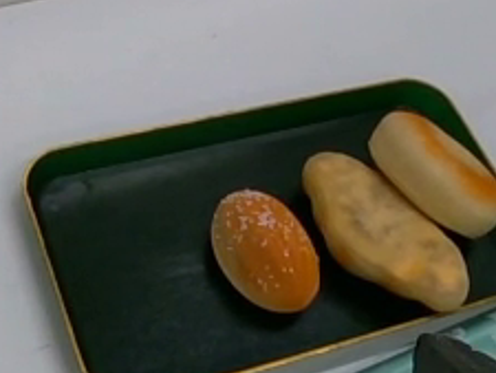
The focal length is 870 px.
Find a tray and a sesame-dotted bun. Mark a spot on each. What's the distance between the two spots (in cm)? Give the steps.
Tray: at (162, 325), depth ≈ 51.6 cm
Sesame-dotted bun: at (263, 248), depth ≈ 50.9 cm
Offset across the image ≈ 7.5 cm
Depth offset = 51.6 − 50.9 = 0.7 cm
Total distance = √(offset across the image² + depth offset²) = √(7.5² + 0.7²) = 7.5 cm
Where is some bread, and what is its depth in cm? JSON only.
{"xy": [430, 168], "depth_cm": 52.5}
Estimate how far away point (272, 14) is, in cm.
66.7
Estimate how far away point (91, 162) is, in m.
0.56
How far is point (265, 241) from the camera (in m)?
0.51
